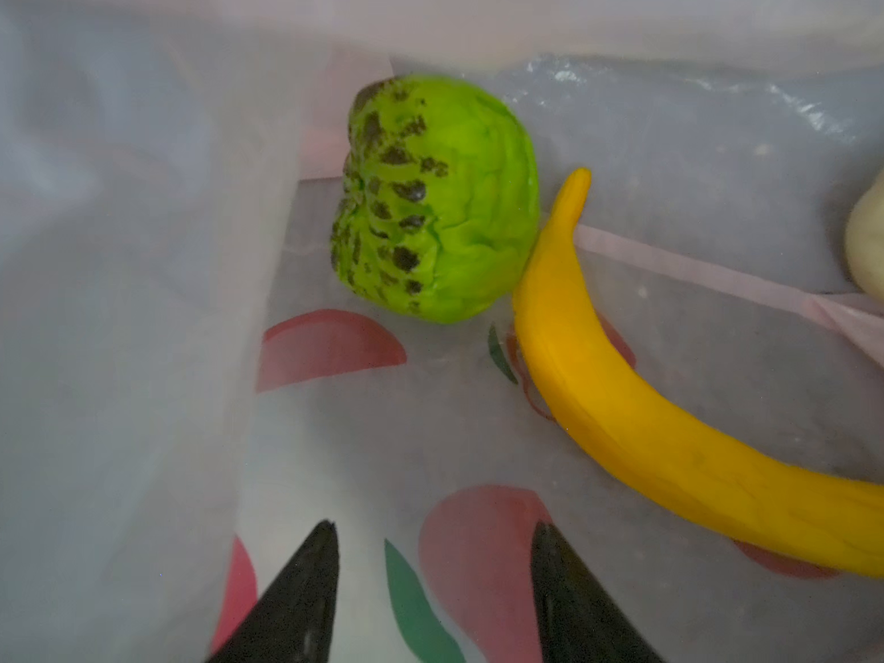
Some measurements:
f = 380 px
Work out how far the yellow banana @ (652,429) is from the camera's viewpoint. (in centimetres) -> Somewhere near 11.7 centimetres.
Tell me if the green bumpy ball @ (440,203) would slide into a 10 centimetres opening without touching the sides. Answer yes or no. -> yes
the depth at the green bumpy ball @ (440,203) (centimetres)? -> Looks like 10.7 centimetres.
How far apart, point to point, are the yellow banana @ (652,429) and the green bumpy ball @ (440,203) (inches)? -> It comes to 3.6 inches.
